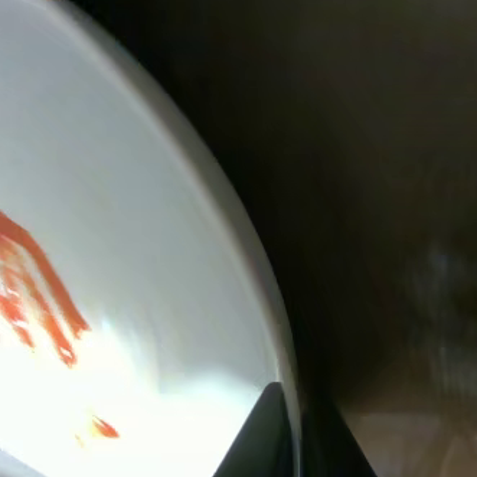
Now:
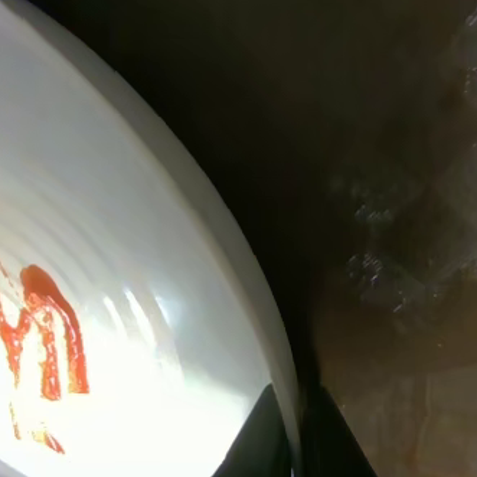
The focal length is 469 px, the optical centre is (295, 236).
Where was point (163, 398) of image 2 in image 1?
[128, 417]
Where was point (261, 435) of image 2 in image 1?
on the gripper
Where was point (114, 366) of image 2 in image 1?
[95, 386]
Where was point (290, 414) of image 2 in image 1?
on the gripper
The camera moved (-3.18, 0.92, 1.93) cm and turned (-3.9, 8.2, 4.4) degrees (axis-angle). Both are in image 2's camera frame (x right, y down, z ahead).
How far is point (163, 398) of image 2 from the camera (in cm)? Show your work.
In image 1: (128, 417)
Lens distortion: small
With the camera's turn undone = (128, 417) rotated by (3.9, -8.2, -4.4) degrees = (67, 406)
Disparity in x = 67 - 163 = -96 px
Pixels from centre = 67 - 295 = -228 px
Depth = (focal length * move right - pixels from centre * move ahead) / disparity = (469 * (-3.18) - (-228) * 1.93) / (-96) = (-1491.42 - (-440.04)) / (-96) = -1051.38 / (-96) = 11.0 cm
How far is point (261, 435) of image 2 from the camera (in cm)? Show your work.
In image 1: it moves with the camera, so can't triangulate
Estimated depth ≈ 7.0 cm
